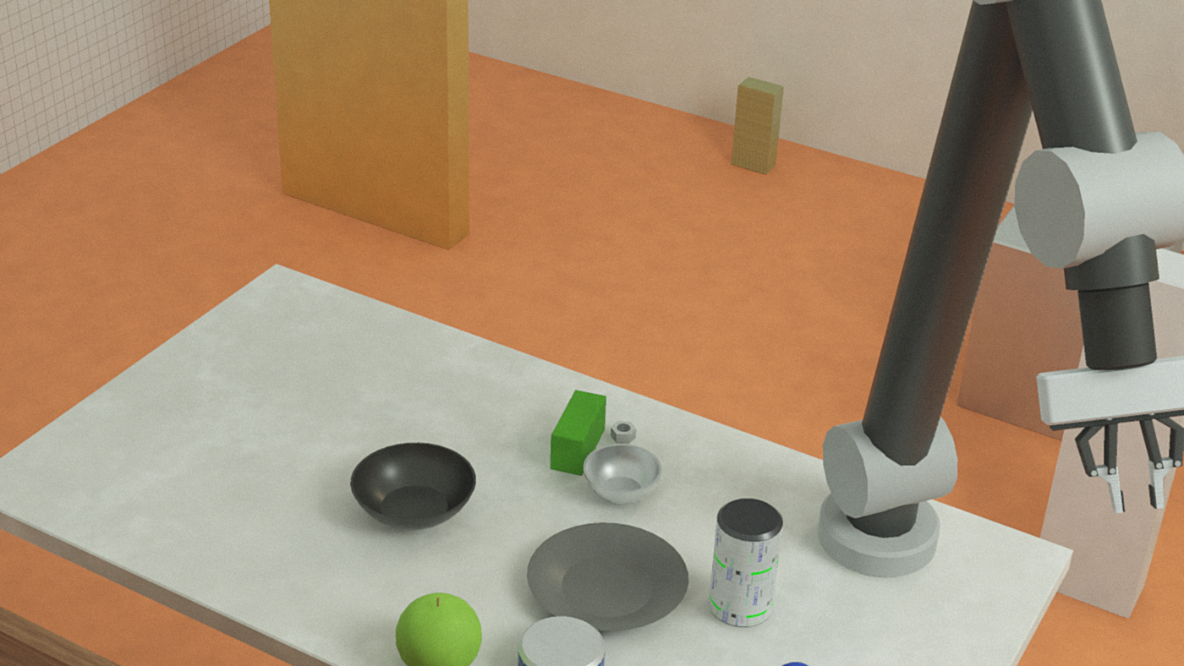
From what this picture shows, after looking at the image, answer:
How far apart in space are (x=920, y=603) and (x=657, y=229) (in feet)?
7.745

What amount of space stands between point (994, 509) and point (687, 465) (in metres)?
1.463

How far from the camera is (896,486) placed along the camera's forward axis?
184.5 cm

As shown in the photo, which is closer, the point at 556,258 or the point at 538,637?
the point at 538,637

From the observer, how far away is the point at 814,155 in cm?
449.1

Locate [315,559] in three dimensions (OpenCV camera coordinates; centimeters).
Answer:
(-29.2, 23.8, 189.5)

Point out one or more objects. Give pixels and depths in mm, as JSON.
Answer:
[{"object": "plate", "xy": [608, 575], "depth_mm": 1883}, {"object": "nut", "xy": [623, 432], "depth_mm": 2076}]

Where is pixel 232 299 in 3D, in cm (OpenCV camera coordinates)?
(-46.0, -4.3, 230.4)

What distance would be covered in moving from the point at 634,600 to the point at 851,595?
0.747 ft

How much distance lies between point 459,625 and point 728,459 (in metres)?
0.465

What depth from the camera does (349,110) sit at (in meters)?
3.999

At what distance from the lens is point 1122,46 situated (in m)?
4.004

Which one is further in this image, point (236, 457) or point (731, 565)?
point (236, 457)

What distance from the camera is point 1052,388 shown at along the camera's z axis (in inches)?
58.19

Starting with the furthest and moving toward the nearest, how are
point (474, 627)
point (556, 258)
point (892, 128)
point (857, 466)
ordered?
point (892, 128)
point (556, 258)
point (857, 466)
point (474, 627)

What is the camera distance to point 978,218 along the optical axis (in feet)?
5.351

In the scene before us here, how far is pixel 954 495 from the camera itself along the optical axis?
3383mm

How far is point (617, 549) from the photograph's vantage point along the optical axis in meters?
1.913
